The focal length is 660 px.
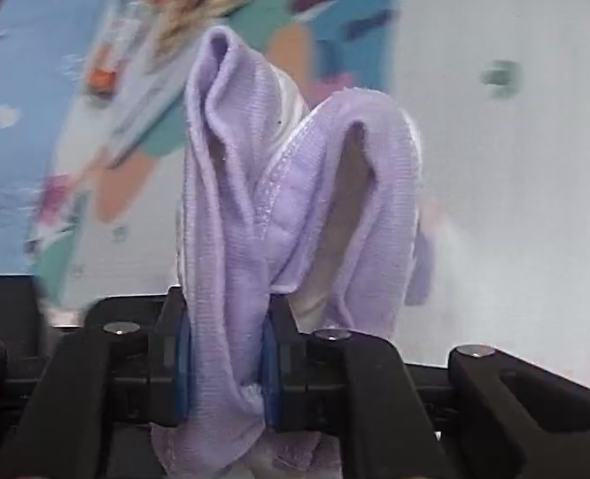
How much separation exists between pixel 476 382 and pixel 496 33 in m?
0.312

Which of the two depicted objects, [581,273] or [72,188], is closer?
[581,273]

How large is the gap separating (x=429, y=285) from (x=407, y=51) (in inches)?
6.33

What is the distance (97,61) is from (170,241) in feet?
1.410

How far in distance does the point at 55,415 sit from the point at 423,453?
4.2 centimetres

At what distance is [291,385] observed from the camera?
9.3 cm

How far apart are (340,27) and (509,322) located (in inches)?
11.22

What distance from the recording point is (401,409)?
3.03 inches

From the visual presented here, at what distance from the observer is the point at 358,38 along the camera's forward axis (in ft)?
1.508

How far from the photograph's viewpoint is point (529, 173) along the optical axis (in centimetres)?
30.9

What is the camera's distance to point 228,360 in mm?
126

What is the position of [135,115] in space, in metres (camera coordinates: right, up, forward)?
(-0.200, 0.154, 0.795)

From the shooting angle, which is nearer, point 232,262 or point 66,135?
point 232,262

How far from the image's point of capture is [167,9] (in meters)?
0.793

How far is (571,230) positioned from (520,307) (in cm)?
4.2

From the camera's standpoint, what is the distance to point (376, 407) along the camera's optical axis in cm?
7.7

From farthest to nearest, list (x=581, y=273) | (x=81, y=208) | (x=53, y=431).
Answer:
(x=81, y=208), (x=581, y=273), (x=53, y=431)

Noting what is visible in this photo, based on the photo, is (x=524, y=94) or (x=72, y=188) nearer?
(x=524, y=94)

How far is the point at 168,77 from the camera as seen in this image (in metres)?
0.727

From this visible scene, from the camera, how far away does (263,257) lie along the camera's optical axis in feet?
0.433

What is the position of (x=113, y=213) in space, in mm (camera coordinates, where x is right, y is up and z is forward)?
(-215, 28, 762)

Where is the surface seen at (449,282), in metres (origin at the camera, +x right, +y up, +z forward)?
(0.079, -0.023, 0.331)

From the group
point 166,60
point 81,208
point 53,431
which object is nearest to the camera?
point 53,431
